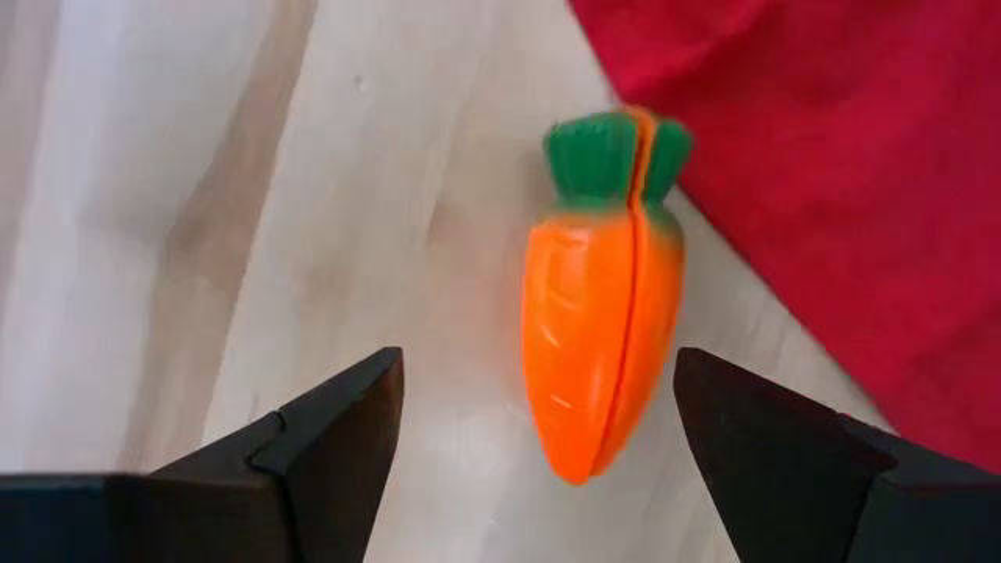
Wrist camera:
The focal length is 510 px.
Judging by the image, how wide do you think the orange toy carrot at (606, 247) is?
(1) 15 mm
(2) 23 mm
(3) 35 mm
3
Which of the orange toy carrot at (606, 247) and the red cloth at (832, 96) is at the greater distance from the camera?
(1) the orange toy carrot
(2) the red cloth
2
How long is the orange toy carrot at (606, 247), as best you can tell?
(1) 89 mm
(2) 147 mm
(3) 54 mm
(4) 33 mm
1
